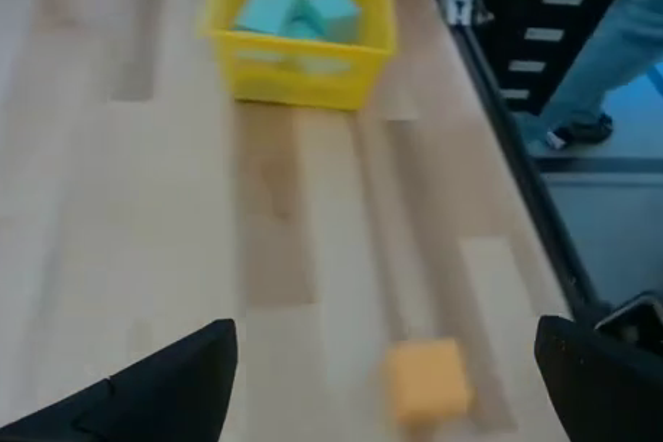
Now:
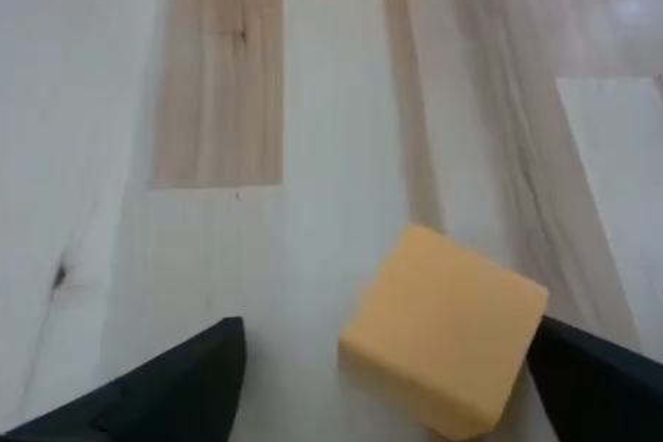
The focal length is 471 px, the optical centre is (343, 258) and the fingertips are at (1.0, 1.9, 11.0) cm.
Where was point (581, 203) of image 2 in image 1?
[471, 311]
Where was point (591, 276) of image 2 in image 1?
[477, 349]
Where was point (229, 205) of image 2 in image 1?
[293, 317]
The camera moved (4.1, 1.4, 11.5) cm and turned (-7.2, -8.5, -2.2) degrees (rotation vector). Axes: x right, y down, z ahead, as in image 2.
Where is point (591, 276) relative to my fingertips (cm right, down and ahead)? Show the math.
In image 1: (477, 349)
Lens distortion: small
Corrected for the turn = (477, 349) rotated by (7.2, 8.5, 2.2) degrees = (551, 299)
Parallax in x = 551 - 591 = -40 px
Pixels from centre = 551 - 343 = 208 px
Depth = (focal length * move right - pixels from centre * move ahead) / parallax = (471 * 4.1 - 208 * 11.5) / (-40) = (1931.1 - 2392) / (-40) = -460.9 / (-40) = 11.5 cm
Right of the camera = (x - centre x) * depth / focal length = (591 - 343) * 11.5 / 471 = 6.1 cm
Down from the camera = (y - centre y) * depth / focal length = (276 - 258) * 11.5 / 471 = 0.4 cm
Offset = (right, down, depth) - fingertips = (6.1, 0.4, 11.5) - (1.0, 1.9, 11.0) = (5.1, -1.5, 0.5) cm
If I closed now, would that point be between the fingertips? no
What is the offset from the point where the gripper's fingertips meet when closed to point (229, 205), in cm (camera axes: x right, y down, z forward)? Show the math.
In image 1: (293, 317)
Lens distortion: small
Corrected for the turn = (293, 317) rotated by (7.2, 8.5, 2.2) degrees = (362, 257)
Parallax in x = 362 - 229 = 133 px
Pixels from centre = 362 - 343 = 19 px
Depth = (focal length * move right - pixels from centre * move ahead) / parallax = (471 * 4.1 - 19 * 11.5) / 133 = (1931.1 - 218.5) / 133 = 1712.6 / 133 = 12.9 cm
Right of the camera = (x - centre x) * depth / focal length = (229 - 343) * 12.9 / 471 = -3.1 cm
Down from the camera = (y - centre y) * depth / focal length = (205 - 258) * 12.9 / 471 = -1.5 cm
Offset = (right, down, depth) - fingertips = (-3.1, -1.5, 12.9) - (1.0, 1.9, 11.0) = (-4.1, -3.4, 1.9) cm
If I closed now, would that point be between the fingertips? no
